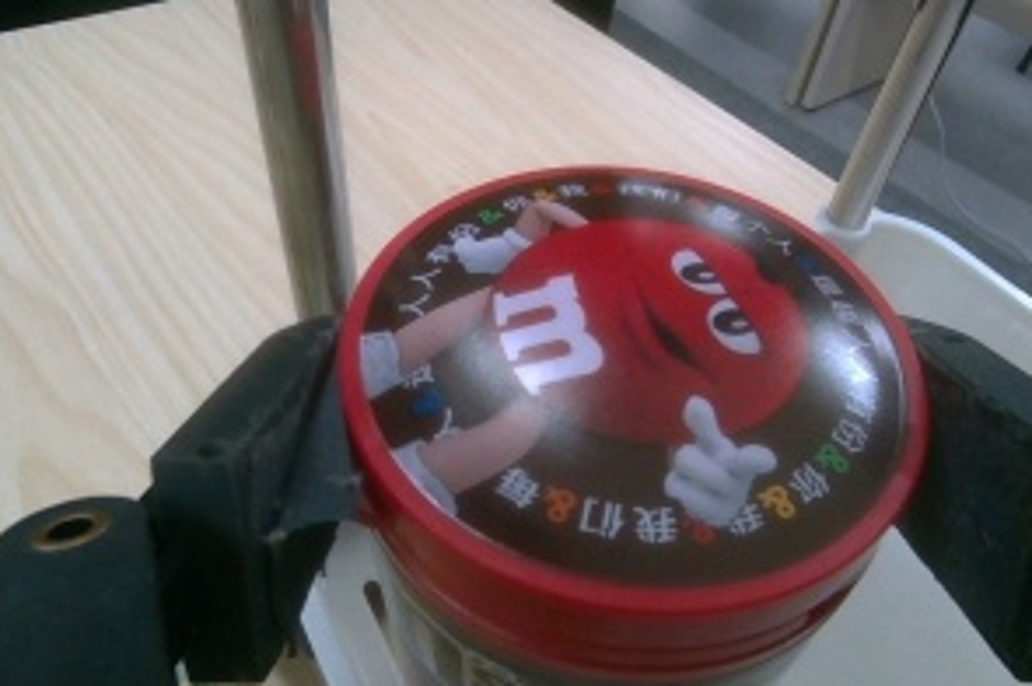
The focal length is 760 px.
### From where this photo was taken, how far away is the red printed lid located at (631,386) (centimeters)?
Roughly 7.7 cm from the viewpoint.

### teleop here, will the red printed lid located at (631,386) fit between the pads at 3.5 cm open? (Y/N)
N

